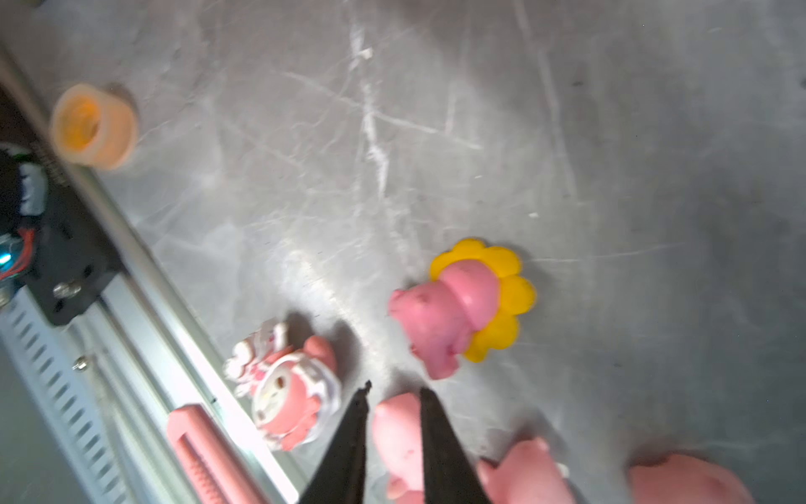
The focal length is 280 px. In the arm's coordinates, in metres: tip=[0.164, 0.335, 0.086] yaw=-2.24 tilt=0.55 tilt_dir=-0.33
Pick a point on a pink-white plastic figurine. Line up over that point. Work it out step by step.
Pink-white plastic figurine: at (289, 380)
Going straight down, the gripper lands at: (415, 341)
Gap right in the image: about -0.059 m
Gap up in the image: about -0.011 m
Image right, in the arm's axes = (cos(yaw), sin(yaw)) = (cos(-2.24), sin(-2.24)) = (-0.620, -0.784)
Image up, in the arm's axes = (-sin(yaw), cos(yaw)) = (0.784, -0.620)
Move = gap right * image right + gap up * image up = -0.059 * (-0.620, -0.784) + (-0.011) * (0.784, -0.620) = (0.028, 0.053) m
New position = tip + move = (0.164, 0.335) + (0.028, 0.053) = (0.192, 0.388) m
Length of the move = sqrt(0.028^2 + 0.053^2) = 0.060 m
Already lined up (within 0.02 m)? 0.060 >= 0.02, so no
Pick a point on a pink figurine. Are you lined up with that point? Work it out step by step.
Pink figurine: at (684, 480)
Going straight down, the gripper lands at: (415, 341)
Gap right in the image: about 0.123 m
Gap up in the image: about -0.048 m
Image right, in the arm's axes = (cos(yaw), sin(yaw)) = (cos(-2.24), sin(-2.24)) = (-0.620, -0.784)
Image up, in the arm's axes = (-sin(yaw), cos(yaw)) = (0.784, -0.620)
Move = gap right * image right + gap up * image up = 0.123 * (-0.620, -0.784) + (-0.048) * (0.784, -0.620) = (-0.114, -0.067) m
New position = tip + move = (0.164, 0.335) + (-0.114, -0.067) = (0.050, 0.268) m
Length of the move = sqrt((-0.114)^2 + (-0.067)^2) = 0.132 m
Lined up (within 0.02 m)? 0.132 >= 0.02, so no
